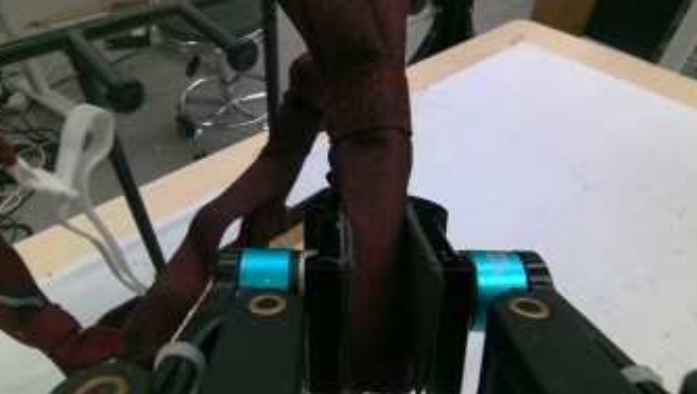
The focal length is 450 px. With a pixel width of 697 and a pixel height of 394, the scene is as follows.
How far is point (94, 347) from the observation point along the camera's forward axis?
16.9cm

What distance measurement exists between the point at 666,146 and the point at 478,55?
249 mm

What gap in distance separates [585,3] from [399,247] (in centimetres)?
229.5

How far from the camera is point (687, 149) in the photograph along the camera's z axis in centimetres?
44.7

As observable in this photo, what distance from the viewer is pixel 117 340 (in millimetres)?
171

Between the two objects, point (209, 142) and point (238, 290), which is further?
point (209, 142)

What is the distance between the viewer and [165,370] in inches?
2.36

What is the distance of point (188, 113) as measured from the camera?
1503mm

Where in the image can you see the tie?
(366, 276)

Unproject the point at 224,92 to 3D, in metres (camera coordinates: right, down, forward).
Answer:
(-0.386, -0.322, 1.396)

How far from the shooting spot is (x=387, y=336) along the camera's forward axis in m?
0.089

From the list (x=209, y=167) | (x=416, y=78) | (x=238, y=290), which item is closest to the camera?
(x=238, y=290)

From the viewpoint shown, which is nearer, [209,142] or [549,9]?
[209,142]

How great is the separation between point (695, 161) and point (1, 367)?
0.576 m

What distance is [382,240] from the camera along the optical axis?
0.090 meters

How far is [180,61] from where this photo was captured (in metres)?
1.837

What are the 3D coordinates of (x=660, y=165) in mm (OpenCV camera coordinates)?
(285, -28, 426)

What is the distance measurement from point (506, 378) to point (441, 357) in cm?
1.5
